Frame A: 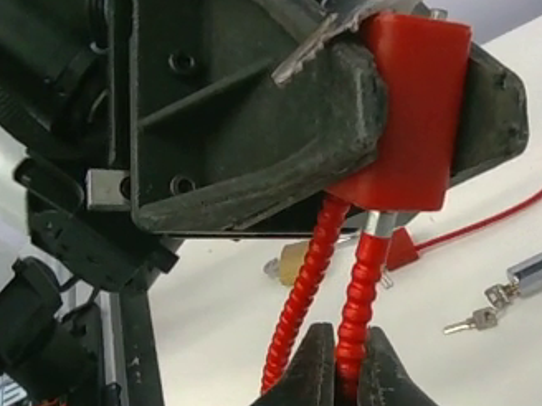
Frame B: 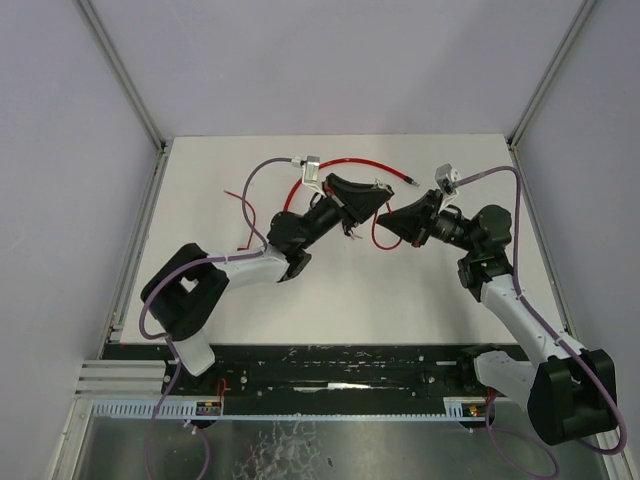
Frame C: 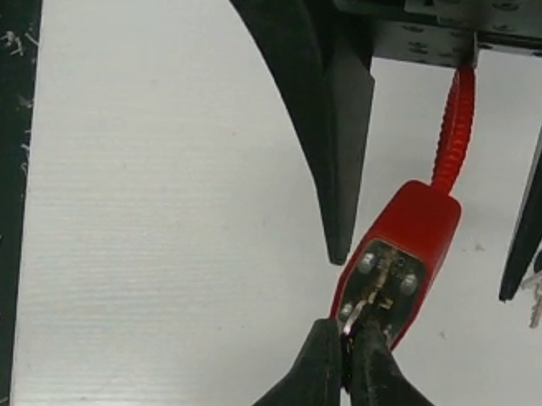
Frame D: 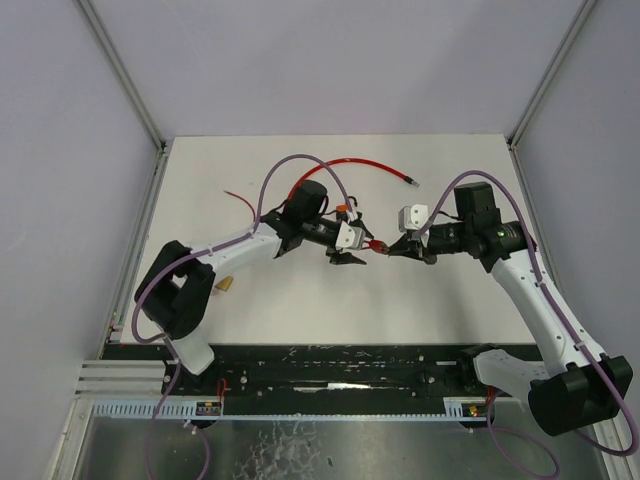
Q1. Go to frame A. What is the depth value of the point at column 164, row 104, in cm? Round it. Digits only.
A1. 15

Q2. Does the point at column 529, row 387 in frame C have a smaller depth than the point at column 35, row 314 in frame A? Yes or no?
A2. Yes

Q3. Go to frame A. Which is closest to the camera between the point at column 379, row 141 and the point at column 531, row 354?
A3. point at column 379, row 141

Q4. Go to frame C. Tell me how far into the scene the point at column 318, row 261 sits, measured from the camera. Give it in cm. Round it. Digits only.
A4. 38

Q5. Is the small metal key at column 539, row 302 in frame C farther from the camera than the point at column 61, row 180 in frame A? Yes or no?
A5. Yes

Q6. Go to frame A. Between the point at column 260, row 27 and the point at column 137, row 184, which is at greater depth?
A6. point at column 137, row 184

